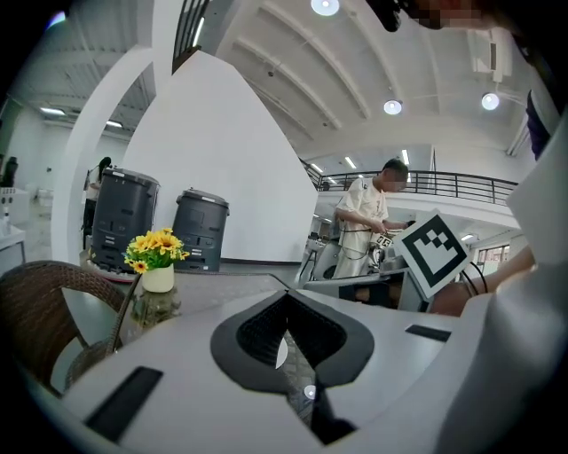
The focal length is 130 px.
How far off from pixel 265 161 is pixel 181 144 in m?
1.416

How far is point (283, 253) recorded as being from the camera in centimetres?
303.4

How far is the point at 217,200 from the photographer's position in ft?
4.221

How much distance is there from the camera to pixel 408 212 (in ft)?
11.481

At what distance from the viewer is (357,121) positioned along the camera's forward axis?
4609 millimetres

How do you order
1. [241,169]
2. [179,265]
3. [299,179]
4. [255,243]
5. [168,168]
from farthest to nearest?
1. [299,179]
2. [255,243]
3. [241,169]
4. [168,168]
5. [179,265]

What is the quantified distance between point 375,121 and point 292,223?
5590mm

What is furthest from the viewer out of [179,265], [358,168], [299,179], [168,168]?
[358,168]

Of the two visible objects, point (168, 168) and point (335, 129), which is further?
point (335, 129)

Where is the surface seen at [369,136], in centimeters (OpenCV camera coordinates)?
(340.9, -363.3, 432.5)

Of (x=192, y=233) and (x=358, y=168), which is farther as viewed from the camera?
(x=358, y=168)

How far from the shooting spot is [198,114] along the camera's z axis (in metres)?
1.426

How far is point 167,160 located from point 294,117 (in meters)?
6.002

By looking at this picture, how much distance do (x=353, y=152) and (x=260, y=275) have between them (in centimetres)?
677.6

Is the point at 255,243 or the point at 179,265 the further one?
the point at 255,243

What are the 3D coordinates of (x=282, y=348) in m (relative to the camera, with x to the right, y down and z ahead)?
(-0.007, 0.304, 0.263)

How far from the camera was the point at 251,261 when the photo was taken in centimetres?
251.8

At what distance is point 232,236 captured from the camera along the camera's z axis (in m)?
2.164

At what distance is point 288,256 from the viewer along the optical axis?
3169 mm

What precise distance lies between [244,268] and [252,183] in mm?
1518

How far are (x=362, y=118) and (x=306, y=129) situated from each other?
8.829 feet

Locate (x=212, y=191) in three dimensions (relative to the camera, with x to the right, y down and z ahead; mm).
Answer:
(-1081, -523, 1813)

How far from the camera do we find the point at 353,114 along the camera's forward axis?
14.206 ft
